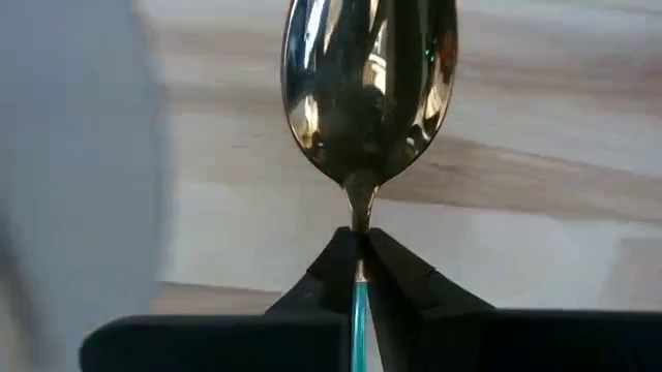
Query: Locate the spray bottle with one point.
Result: I can't find the spray bottle in this picture.
Query: Give the pixel coordinates of a spoon.
Result: column 364, row 98
